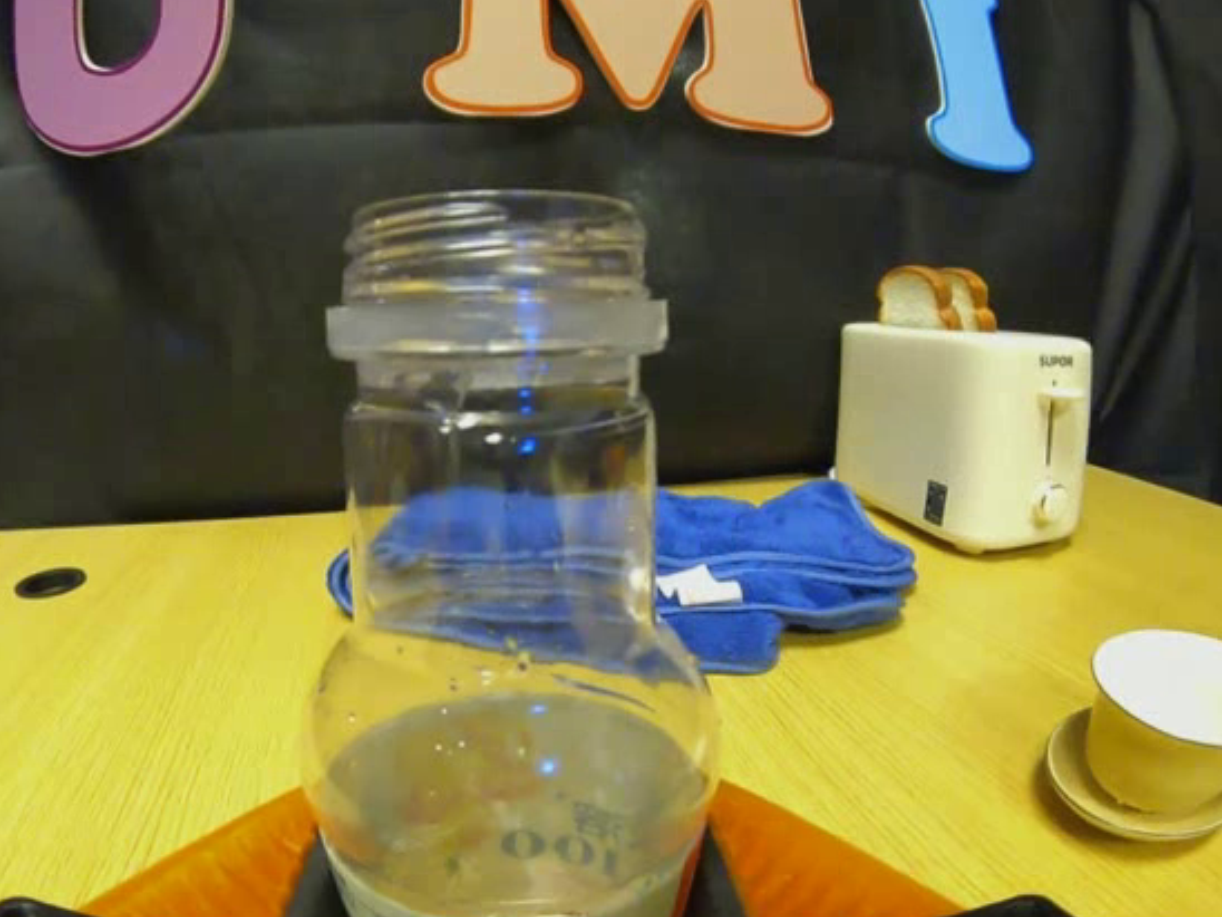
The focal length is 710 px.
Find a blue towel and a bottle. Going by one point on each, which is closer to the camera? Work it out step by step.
Blue towel: at (779, 561), depth ≈ 35.1 cm
Bottle: at (511, 712), depth ≈ 8.3 cm
Compare the depths: 8.3 < 35.1
Closer: bottle
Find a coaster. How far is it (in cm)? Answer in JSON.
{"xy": [1067, 768], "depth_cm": 16.2}
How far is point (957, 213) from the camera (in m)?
0.513
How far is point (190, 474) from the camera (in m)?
0.539
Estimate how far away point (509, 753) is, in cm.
8.2
